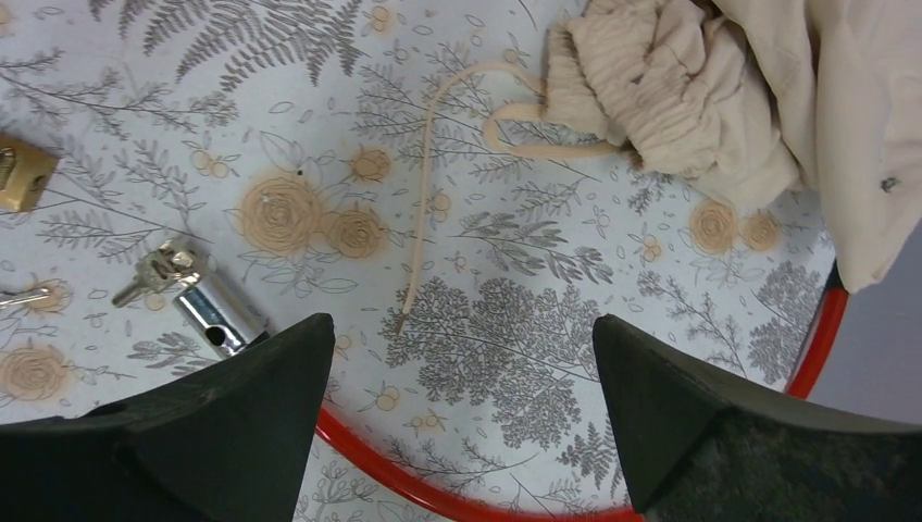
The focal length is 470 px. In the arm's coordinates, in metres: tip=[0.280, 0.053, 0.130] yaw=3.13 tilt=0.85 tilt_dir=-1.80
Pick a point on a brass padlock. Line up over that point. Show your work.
Brass padlock: pixel (27, 163)
Going straight down, the gripper lands at: (413, 288)
Offset right in the image ≈ -0.179 m
Offset up in the image ≈ 0.064 m
Image right, in the arm's axes = (cos(yaw), sin(yaw)) = (cos(3.13), sin(3.13)) = (-1.000, 0.012)
Image up, in the arm's axes = (-sin(yaw), cos(yaw)) = (-0.012, -1.000)
Move = offset right * image right + offset up * image up = -0.179 * (-1.000, 0.012) + 0.064 * (-0.012, -1.000) = (0.178, -0.066) m
Target = tip + move = (0.280, 0.053) + (0.178, -0.066) = (0.458, -0.013) m
Distance to move = sqrt(0.178^2 + (-0.066)^2) = 0.190 m
Lined up to begin with (within 0.02 m)? 0.190 >= 0.02, so no
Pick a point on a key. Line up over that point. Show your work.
Key: pixel (11, 299)
Going straight down, the gripper lands at: (413, 288)
Offset right in the image ≈ -0.195 m
Offset up in the image ≈ 0.001 m
Image right, in the arm's axes = (cos(yaw), sin(yaw)) = (cos(3.13), sin(3.13)) = (-1.000, 0.012)
Image up, in the arm's axes = (-sin(yaw), cos(yaw)) = (-0.012, -1.000)
Move = offset right * image right + offset up * image up = -0.195 * (-1.000, 0.012) + 0.001 * (-0.012, -1.000) = (0.195, -0.003) m
Target = tip + move = (0.280, 0.053) + (0.195, -0.003) = (0.475, 0.050) m
Distance to move = sqrt(0.195^2 + (-0.003)^2) = 0.195 m
Lined up to begin with (within 0.02 m)? 0.195 >= 0.02, so no
